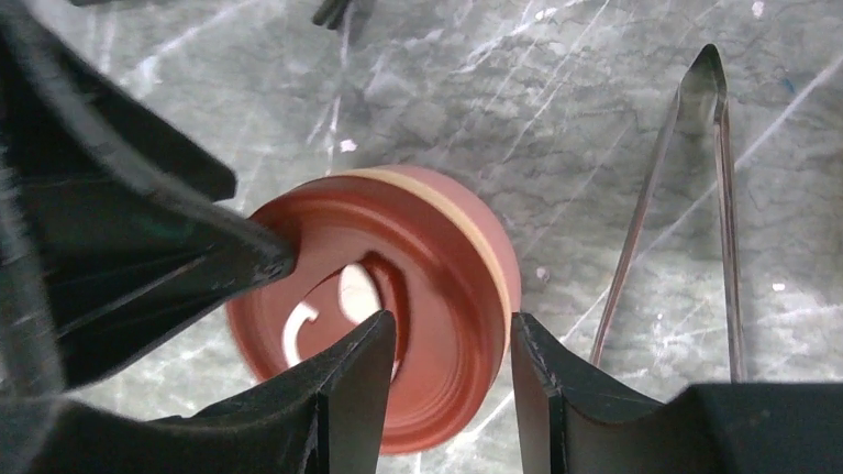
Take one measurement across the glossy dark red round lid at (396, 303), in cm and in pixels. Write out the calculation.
Real size ≈ 10.6 cm
Edge pixels: (250, 217), (500, 365)
Size in pixels = √((500 - 250)² + (365 - 217)²) = 291 px
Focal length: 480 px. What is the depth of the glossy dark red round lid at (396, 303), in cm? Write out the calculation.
Distance = focal length × real size / size in pixels = 480 × 10.6 / 291 = 17.5 cm
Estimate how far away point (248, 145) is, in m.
0.246
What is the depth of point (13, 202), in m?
0.091
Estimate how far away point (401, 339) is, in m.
0.175
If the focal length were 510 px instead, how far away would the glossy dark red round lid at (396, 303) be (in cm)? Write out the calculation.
Distance = focal length × real size / size in pixels = 510 × 10.6 / 291 = 18.6 cm
